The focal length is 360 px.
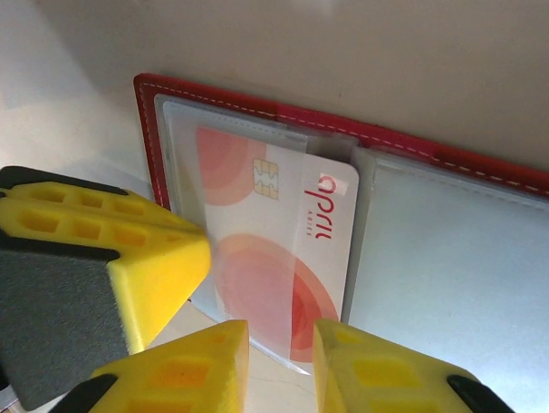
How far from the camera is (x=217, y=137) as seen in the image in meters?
0.111

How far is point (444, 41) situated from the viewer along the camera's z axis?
71mm

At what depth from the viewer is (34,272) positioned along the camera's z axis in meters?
0.088

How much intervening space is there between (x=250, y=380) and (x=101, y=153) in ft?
0.458

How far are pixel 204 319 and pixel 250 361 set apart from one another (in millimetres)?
32

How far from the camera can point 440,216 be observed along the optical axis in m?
0.079

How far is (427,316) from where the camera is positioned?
92mm

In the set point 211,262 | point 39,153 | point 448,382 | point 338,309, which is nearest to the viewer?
point 448,382

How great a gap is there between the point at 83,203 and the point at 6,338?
4.6 cm

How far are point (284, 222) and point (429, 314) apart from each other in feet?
0.154

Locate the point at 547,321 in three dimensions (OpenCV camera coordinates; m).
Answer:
(0.058, 0.024, 0.074)

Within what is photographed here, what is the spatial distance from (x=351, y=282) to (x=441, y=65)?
0.061m

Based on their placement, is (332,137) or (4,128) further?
(4,128)

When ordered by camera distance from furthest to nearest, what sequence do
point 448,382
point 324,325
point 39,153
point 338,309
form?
point 39,153, point 338,309, point 324,325, point 448,382

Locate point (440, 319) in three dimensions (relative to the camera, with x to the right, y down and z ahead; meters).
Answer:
(0.042, 0.029, 0.090)

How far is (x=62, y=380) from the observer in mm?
103

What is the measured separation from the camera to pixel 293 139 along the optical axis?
0.096 meters

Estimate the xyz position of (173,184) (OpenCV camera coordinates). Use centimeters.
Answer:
(-3.8, -0.8, 13.6)

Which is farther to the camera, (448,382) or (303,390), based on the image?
(303,390)

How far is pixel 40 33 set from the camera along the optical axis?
6.39 inches

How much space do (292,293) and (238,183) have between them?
0.136 ft

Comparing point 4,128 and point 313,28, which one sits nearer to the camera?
point 313,28

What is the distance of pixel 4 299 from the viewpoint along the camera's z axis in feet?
0.288
